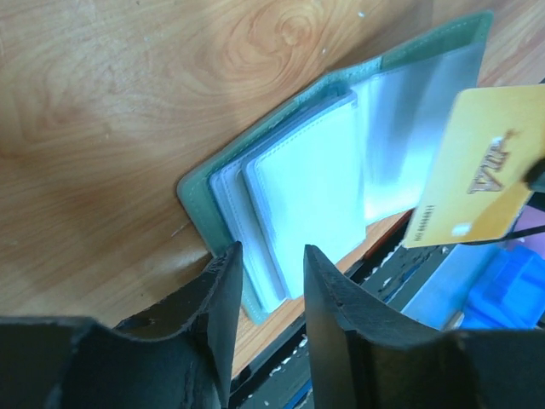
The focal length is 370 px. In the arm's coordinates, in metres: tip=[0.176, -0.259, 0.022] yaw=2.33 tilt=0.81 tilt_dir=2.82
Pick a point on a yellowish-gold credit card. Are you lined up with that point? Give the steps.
Yellowish-gold credit card: pixel (511, 125)
Where the gripper would land if lowered straight down: (261, 243)
Gap right in the picture ≈ 0.074 m
Gap up in the picture ≈ 0.049 m
Picture right, in the arm's axes = (cos(yaw), sin(yaw)) = (cos(2.33), sin(2.33)) = (-0.688, 0.725)
Picture up, in the arm's axes = (-sin(yaw), cos(yaw)) = (-0.725, -0.688)
Move = gap right * picture right + gap up * picture up = 0.074 * (-0.688, 0.725) + 0.049 * (-0.725, -0.688) = (-0.086, 0.020) m
New position = tip + move = (0.176, -0.259) + (-0.086, 0.020) = (0.090, -0.239) m
Distance to move = sqrt((-0.086)^2 + 0.020^2) = 0.088 m
Lined up (within 0.02 m)? 0.088 >= 0.02, so no
